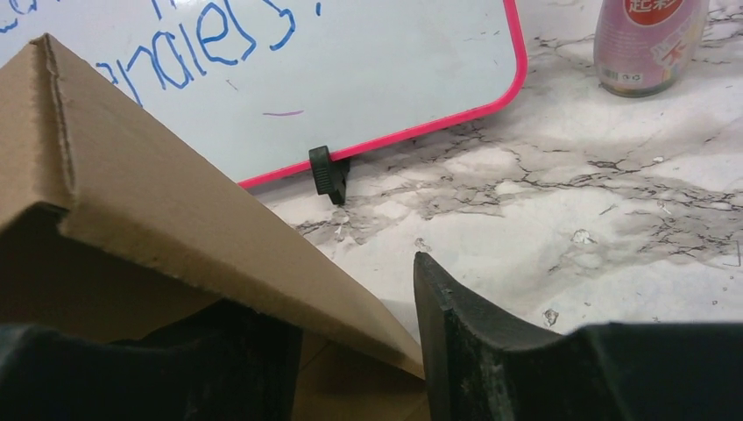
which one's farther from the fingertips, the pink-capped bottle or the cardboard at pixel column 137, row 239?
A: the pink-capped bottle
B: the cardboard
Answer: A: the pink-capped bottle
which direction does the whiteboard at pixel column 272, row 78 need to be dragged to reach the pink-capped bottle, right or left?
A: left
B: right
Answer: B: right
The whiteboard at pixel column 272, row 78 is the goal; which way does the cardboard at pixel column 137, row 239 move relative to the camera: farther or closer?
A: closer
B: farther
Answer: B: farther
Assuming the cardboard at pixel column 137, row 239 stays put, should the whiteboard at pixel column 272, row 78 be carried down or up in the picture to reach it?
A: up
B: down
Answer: B: down
